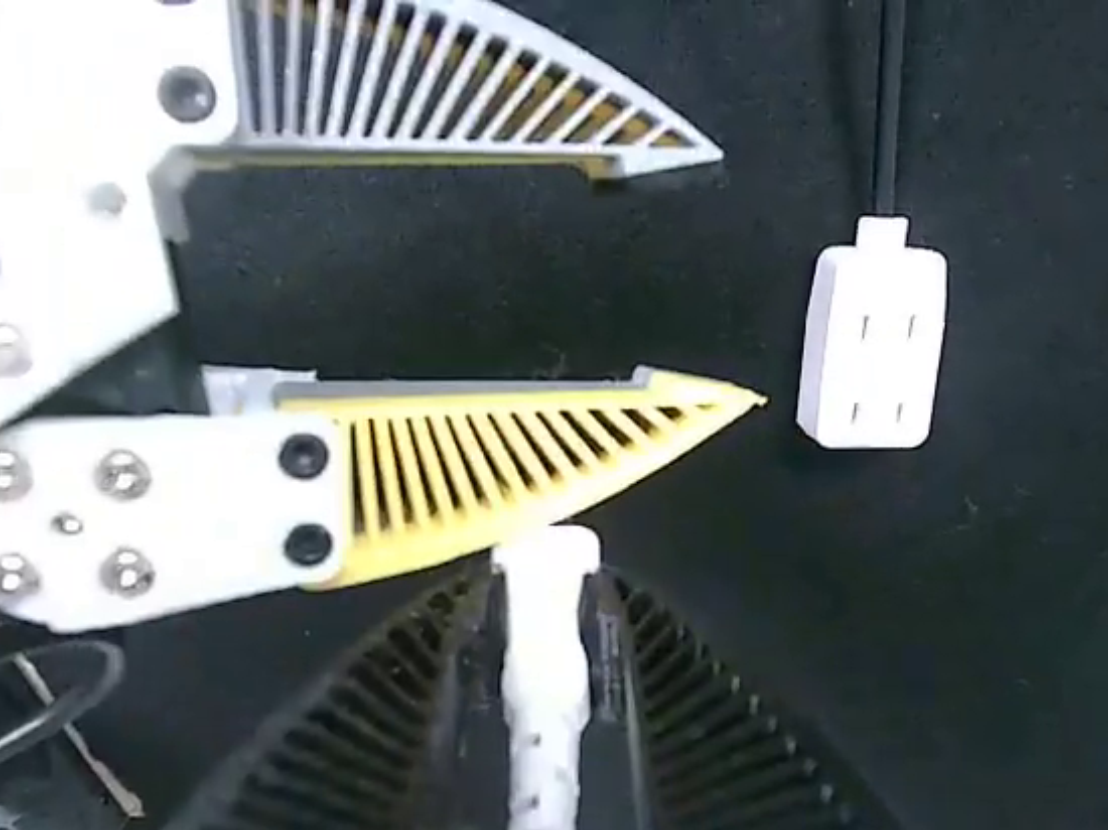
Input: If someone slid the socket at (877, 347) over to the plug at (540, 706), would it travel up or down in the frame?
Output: down
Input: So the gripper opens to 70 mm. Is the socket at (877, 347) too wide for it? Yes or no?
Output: no
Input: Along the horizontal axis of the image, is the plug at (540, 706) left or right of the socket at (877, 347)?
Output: left
